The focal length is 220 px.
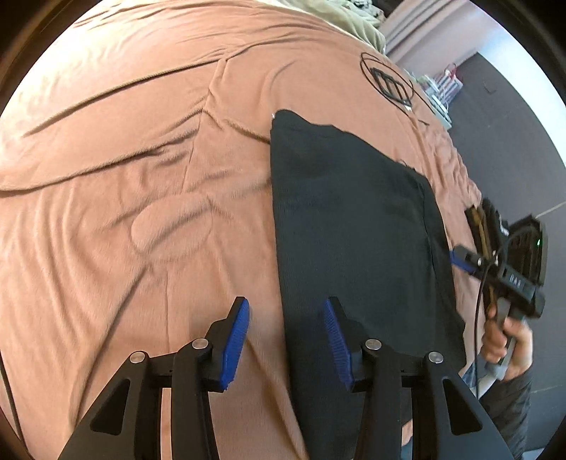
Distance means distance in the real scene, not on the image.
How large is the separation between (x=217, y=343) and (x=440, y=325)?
0.24m

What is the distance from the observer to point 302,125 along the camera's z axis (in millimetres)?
190

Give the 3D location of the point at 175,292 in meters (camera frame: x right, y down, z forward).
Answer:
(-0.063, 0.028, 0.112)

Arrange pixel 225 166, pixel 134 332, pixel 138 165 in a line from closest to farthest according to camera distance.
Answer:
1. pixel 134 332
2. pixel 138 165
3. pixel 225 166

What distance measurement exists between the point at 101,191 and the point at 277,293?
140mm

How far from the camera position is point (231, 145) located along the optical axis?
6.26 inches

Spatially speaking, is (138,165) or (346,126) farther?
(346,126)

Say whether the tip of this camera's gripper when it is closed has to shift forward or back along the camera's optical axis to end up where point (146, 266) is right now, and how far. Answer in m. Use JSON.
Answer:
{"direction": "back", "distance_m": 0.023}

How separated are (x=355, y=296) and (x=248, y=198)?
0.11 meters

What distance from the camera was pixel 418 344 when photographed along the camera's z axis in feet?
0.55

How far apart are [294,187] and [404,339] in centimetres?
16.8

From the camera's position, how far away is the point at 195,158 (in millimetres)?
142

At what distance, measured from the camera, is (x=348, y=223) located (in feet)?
0.56

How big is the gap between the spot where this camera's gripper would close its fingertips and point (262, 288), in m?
0.02

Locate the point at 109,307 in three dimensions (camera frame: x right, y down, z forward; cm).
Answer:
(-9.9, 3.6, 8.9)

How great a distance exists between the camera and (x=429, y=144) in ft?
1.30

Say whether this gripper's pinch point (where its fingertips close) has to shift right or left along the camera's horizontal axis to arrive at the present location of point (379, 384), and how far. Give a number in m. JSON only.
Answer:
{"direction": "right", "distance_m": 0.030}

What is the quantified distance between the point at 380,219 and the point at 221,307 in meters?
0.16

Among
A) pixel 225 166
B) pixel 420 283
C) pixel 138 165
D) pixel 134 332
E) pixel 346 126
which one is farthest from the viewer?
pixel 346 126

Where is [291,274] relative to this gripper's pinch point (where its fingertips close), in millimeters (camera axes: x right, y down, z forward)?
(5, -14, 12)

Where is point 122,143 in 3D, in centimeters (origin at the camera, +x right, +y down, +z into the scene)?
(-12.1, -7.5, 11.5)

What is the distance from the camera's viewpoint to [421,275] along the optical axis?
197mm

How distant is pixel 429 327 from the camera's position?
182 mm

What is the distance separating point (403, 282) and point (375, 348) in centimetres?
13.6

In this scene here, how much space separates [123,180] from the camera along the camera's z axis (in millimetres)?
112

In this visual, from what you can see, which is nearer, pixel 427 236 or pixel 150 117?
pixel 150 117
